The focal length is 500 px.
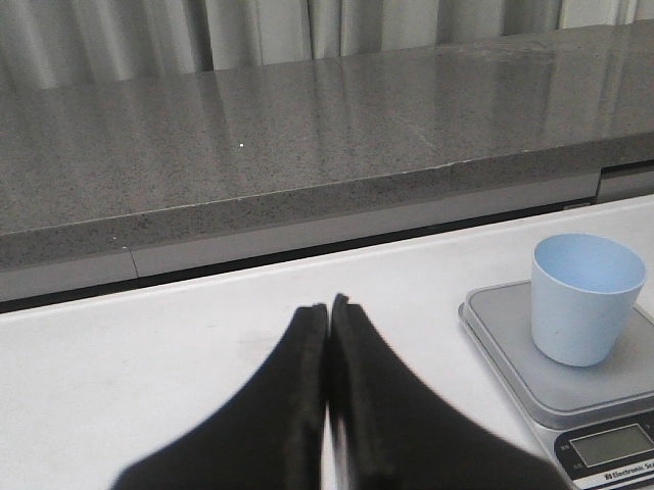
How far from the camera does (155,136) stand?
729 millimetres

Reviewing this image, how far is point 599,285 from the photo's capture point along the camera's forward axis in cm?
39.2

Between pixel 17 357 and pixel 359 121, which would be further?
pixel 359 121

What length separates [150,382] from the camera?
449 millimetres

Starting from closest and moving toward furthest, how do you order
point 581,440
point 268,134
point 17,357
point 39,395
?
point 581,440
point 39,395
point 17,357
point 268,134

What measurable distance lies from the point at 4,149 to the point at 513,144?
69.5 cm

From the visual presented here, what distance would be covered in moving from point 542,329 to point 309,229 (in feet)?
0.931

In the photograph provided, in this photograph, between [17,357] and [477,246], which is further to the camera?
[477,246]

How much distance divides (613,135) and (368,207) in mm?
318

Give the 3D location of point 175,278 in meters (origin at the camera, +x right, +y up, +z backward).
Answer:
(-0.176, -0.065, -0.581)

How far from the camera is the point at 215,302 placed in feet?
1.773

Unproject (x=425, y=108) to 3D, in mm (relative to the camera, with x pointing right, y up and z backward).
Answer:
(147, 171, -754)

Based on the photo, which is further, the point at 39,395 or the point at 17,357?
the point at 17,357

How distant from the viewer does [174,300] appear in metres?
0.548

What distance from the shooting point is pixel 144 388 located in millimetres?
444

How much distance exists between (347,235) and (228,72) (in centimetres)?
58.8

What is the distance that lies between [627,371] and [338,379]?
0.369m

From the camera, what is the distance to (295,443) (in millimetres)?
65

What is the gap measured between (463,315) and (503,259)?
0.462ft

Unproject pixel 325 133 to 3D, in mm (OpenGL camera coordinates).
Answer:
(-3, 124, -695)

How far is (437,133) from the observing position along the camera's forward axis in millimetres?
664

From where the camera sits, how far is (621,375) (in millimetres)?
378

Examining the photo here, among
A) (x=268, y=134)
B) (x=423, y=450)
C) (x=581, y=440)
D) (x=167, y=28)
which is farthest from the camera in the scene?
(x=167, y=28)
